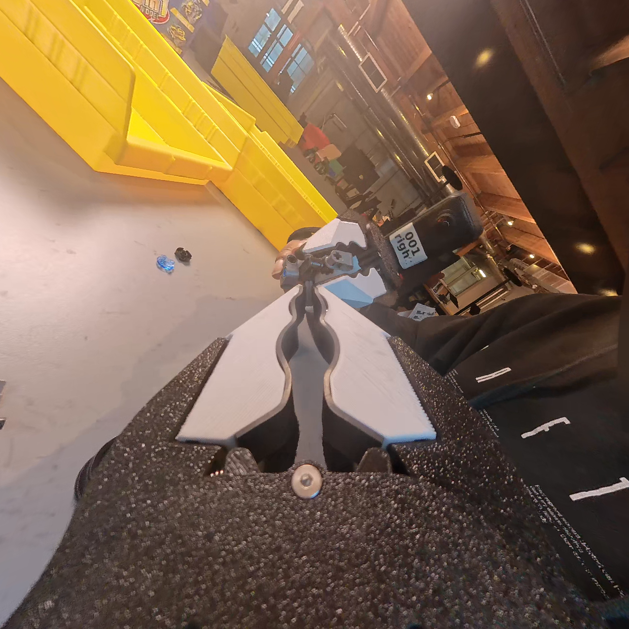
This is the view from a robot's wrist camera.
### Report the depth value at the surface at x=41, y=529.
106 mm

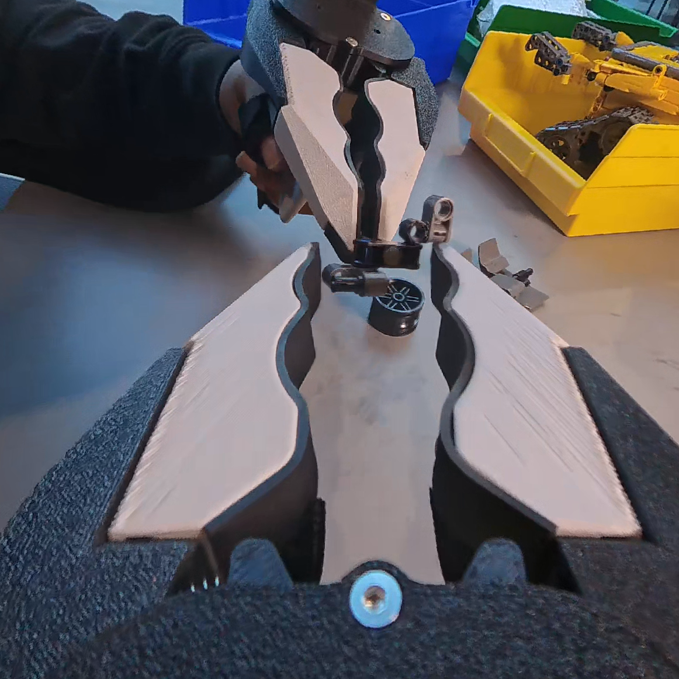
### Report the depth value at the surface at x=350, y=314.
286 mm

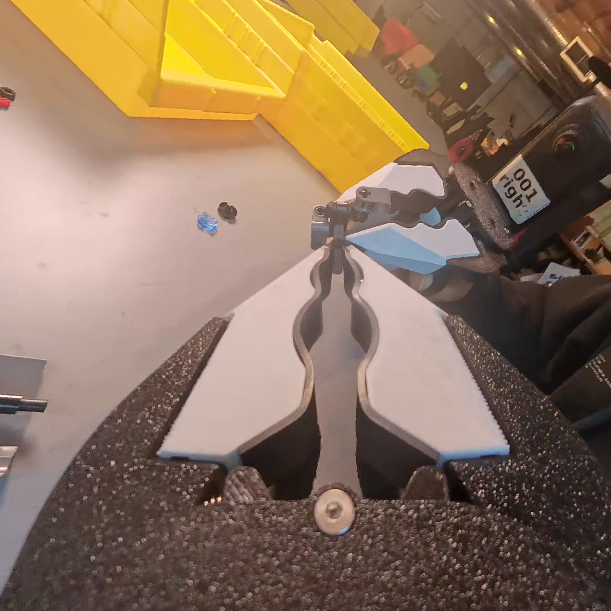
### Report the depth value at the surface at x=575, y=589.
43 mm

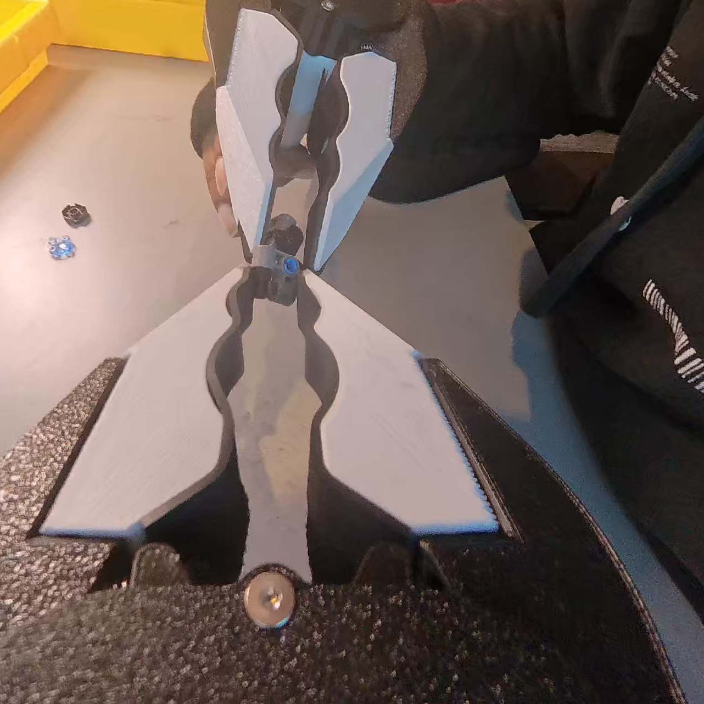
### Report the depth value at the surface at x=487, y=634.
55 mm

